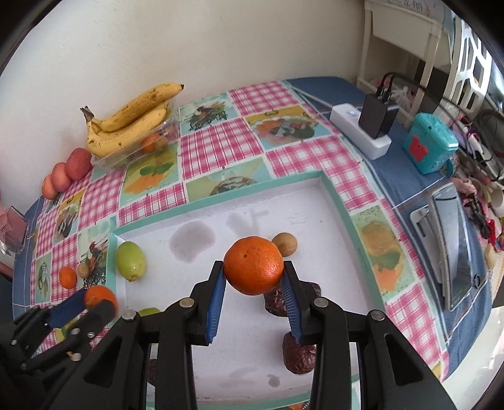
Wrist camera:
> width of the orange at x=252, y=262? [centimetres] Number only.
3.3
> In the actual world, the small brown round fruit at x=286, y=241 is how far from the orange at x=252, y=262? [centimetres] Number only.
9.1
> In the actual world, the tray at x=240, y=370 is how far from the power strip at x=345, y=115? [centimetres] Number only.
38.0
